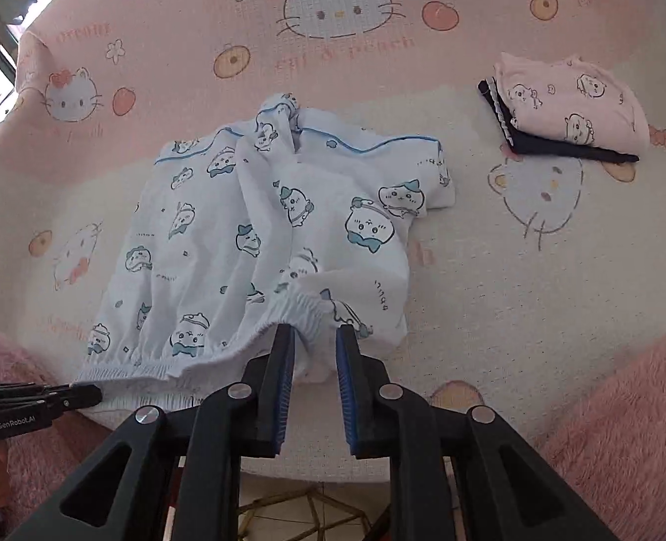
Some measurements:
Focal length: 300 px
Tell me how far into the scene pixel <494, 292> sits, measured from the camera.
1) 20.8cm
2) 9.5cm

1) 20.8cm

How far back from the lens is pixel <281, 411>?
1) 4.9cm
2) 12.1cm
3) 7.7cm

3) 7.7cm

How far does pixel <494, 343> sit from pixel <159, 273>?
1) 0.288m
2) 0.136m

1) 0.288m

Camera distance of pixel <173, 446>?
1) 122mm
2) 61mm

2) 61mm

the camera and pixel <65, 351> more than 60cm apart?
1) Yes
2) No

2) No

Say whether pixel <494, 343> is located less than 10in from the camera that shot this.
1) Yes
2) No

1) Yes

